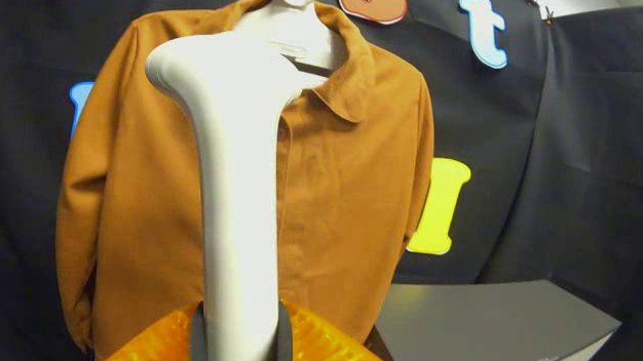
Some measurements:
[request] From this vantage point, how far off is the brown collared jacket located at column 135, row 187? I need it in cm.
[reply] 31.6 centimeters
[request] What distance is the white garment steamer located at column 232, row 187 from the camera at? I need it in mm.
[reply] 119 millimeters
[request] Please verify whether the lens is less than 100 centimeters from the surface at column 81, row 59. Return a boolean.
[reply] true
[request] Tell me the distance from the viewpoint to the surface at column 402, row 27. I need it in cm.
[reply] 84.4 centimeters
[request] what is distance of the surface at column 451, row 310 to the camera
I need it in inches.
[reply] 19.3 inches
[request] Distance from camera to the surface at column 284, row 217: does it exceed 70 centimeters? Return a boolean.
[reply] false
